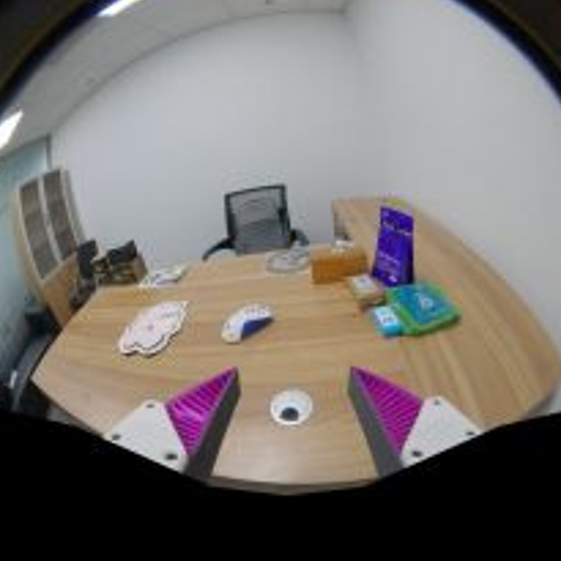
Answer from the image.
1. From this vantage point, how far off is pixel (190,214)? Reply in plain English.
Estimated at 1.91m.
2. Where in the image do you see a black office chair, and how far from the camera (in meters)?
(255,223), 1.39m
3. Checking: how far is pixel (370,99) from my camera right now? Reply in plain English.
Around 1.32m.
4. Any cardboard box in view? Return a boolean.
true
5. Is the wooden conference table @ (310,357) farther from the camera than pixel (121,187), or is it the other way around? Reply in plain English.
It would be pixel (121,187).
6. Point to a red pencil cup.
I can't find the red pencil cup in this picture.
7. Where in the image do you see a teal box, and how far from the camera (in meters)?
(414,313), 0.38m
